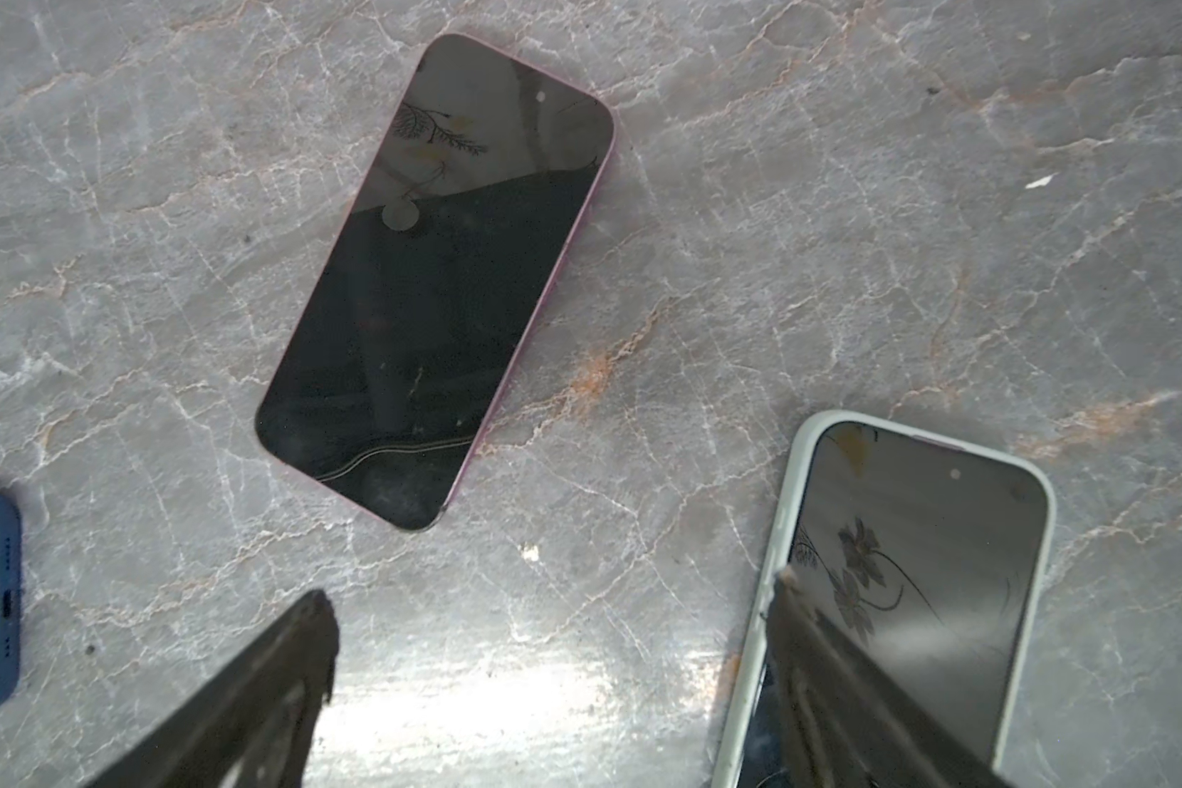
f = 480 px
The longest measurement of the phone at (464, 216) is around 14.6 centimeters.
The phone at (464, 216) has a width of 7.0 centimeters.
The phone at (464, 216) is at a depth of 15.9 centimeters.
